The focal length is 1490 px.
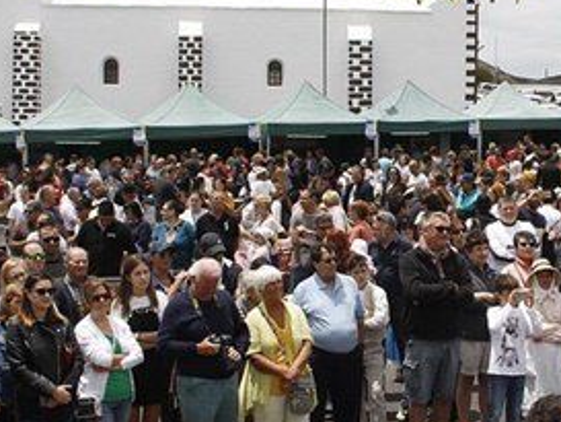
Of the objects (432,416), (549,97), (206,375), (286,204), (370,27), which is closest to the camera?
(206,375)

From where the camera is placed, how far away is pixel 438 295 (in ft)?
33.5

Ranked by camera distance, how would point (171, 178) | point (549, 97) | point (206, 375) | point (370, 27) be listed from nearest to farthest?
point (206, 375) < point (171, 178) < point (370, 27) < point (549, 97)

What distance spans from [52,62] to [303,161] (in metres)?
27.2

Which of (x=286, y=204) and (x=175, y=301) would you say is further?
(x=286, y=204)

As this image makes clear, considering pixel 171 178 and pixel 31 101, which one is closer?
pixel 171 178

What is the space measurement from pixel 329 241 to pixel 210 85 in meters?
46.6

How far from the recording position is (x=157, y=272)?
1107 centimetres

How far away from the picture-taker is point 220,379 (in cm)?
916

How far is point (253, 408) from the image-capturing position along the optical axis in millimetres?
9568

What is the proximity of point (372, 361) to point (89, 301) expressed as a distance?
8.43 ft

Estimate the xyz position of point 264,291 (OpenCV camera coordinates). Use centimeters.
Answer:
(-10, 51, 955)

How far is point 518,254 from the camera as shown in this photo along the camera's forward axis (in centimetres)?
1084

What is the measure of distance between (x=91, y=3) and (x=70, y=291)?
47.8 m

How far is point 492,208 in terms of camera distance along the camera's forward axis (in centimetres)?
1621

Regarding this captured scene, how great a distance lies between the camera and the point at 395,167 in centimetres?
2564

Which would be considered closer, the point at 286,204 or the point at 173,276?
the point at 173,276

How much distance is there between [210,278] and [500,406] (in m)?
2.40

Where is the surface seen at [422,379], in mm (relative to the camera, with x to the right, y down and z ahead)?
(1002, 1194, 10508)

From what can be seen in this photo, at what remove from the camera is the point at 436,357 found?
1044 cm

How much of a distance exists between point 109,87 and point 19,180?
31.6 meters

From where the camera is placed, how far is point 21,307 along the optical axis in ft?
29.1

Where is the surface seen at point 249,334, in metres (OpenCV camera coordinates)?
(-0.19, 0.78, 9.46)
